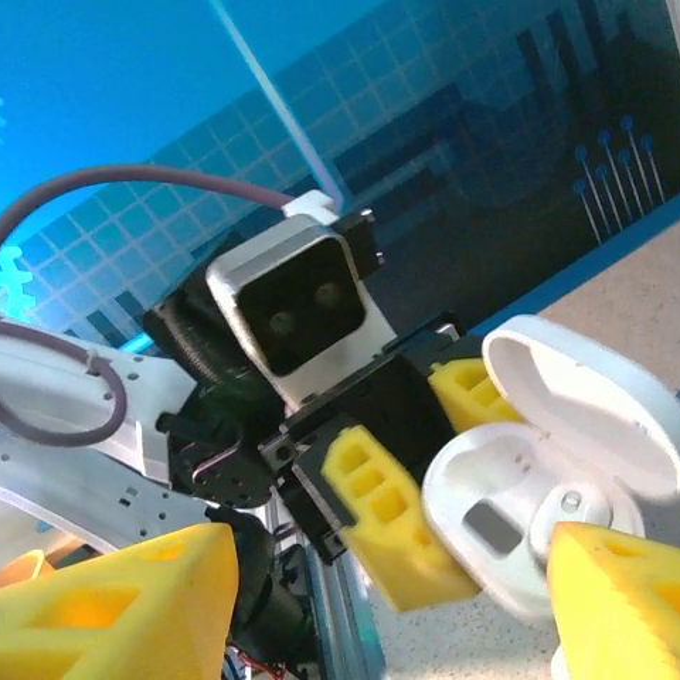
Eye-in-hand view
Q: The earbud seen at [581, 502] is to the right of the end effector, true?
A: Yes.
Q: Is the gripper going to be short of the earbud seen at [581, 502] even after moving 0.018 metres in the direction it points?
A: Yes.
